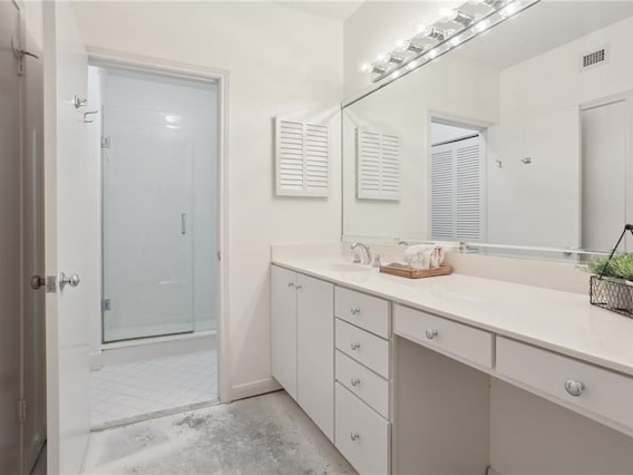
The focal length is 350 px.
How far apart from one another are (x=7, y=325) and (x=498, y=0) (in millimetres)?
2260

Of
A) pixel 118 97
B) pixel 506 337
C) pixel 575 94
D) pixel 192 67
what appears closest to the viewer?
pixel 506 337

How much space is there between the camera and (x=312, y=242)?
2.35 m

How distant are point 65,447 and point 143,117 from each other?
2586mm

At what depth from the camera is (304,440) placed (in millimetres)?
1712

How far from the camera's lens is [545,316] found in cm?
93

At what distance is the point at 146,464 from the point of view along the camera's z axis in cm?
153

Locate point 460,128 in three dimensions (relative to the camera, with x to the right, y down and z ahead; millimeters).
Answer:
(667, -504, 1651)

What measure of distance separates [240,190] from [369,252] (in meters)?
0.87

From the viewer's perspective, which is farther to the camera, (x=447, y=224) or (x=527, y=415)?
(x=447, y=224)

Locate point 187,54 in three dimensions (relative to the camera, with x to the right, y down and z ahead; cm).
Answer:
(-74, -105, 199)

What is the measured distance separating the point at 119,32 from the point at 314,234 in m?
1.57

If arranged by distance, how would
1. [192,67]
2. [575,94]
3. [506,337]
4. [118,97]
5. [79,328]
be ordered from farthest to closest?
[118,97] → [192,67] → [79,328] → [575,94] → [506,337]

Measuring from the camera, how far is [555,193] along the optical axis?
1294 millimetres

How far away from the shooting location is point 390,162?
2.10 meters

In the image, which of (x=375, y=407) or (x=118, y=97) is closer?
(x=375, y=407)

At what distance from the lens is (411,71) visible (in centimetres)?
191

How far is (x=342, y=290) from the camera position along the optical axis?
1445 mm

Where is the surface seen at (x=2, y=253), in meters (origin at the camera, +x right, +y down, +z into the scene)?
(-1.12, 0.06, 1.21)

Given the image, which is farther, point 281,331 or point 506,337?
point 281,331

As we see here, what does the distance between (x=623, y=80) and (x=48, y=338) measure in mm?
1981

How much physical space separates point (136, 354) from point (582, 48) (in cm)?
317

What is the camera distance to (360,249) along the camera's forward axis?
2176mm
